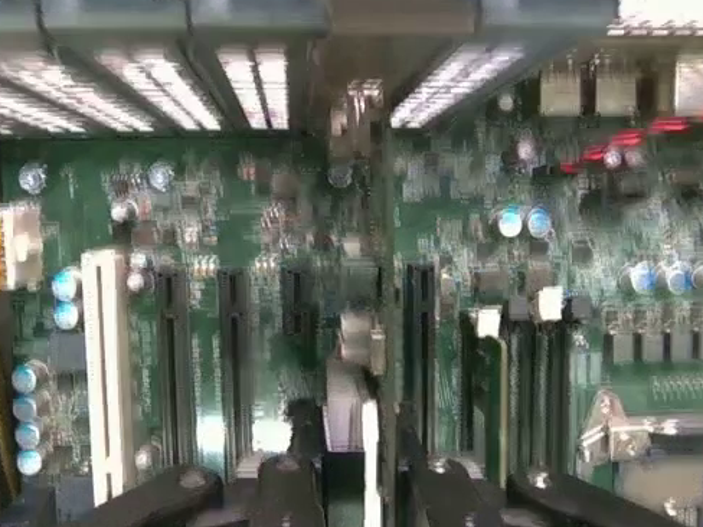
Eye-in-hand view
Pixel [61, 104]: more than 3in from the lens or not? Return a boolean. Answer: true
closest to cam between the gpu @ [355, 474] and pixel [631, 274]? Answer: Looks like the gpu @ [355, 474].
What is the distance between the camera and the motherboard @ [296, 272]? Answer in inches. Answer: The motherboard @ [296, 272] sits about 7.2in away.
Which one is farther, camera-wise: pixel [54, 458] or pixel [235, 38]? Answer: I think pixel [54, 458].
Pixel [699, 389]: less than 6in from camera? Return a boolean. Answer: false
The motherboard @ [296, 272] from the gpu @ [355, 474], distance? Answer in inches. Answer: approx 3.0in
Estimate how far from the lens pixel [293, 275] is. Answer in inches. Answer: 7.1in, roughly.
